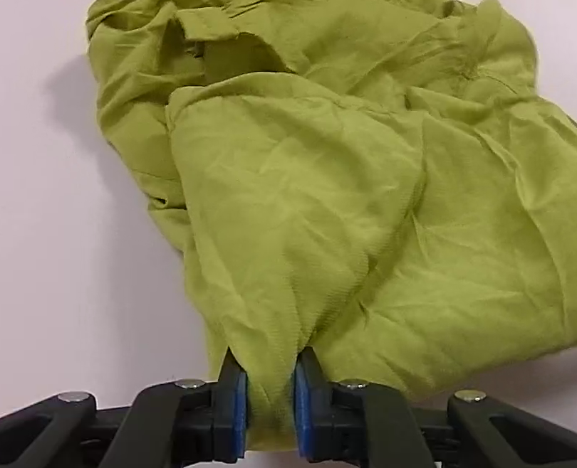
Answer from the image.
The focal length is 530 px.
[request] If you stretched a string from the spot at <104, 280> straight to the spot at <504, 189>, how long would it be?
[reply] 16.6 centimetres
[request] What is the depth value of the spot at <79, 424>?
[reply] 8.5 centimetres
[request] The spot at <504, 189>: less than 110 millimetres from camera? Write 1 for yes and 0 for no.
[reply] 0
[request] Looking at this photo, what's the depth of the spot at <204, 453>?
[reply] 9.9 centimetres
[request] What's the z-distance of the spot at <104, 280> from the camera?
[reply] 22.0 centimetres
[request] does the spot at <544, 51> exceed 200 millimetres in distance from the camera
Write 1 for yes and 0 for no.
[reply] 1
